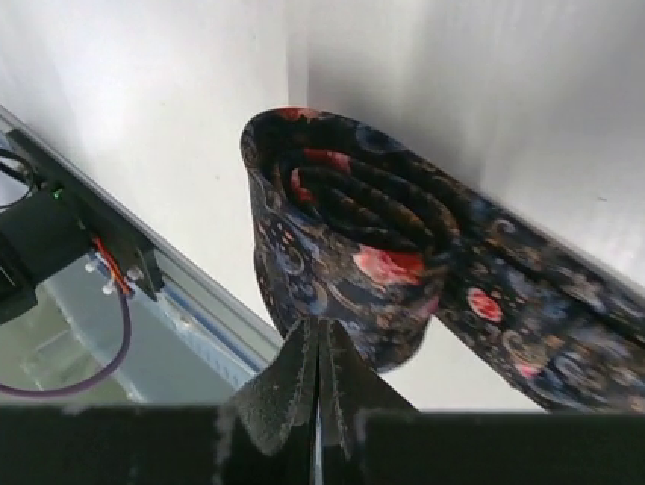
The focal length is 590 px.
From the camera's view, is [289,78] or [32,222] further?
[32,222]

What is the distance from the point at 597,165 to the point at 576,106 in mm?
17

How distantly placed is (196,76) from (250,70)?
1.70 inches

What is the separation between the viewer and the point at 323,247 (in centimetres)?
15.9

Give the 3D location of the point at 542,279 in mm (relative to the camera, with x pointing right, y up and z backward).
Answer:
(65, -11, -169)

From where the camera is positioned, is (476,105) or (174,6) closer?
(476,105)

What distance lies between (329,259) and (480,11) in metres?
0.075

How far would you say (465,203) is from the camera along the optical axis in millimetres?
174

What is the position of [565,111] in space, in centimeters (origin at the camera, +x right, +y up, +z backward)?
(6.1, 3.3, -14.5)

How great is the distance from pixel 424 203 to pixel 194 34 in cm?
13.6

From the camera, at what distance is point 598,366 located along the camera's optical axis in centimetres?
16.6

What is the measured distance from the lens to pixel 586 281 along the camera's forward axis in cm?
16.3

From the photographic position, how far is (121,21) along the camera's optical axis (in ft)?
0.933

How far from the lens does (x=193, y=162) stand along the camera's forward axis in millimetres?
312

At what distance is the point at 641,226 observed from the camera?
0.148m

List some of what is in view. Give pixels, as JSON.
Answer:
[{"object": "coil", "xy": [353, 228]}]

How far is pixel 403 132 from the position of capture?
187 millimetres

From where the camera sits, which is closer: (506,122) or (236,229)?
(506,122)
